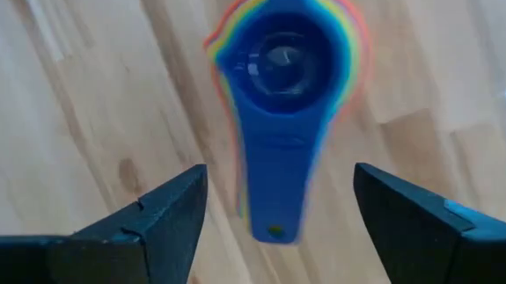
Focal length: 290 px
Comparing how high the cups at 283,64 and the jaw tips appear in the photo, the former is higher.
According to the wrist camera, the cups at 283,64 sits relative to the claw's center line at 34 millimetres up.
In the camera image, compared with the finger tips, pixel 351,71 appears higher.
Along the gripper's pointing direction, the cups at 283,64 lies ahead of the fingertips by 53 millimetres.
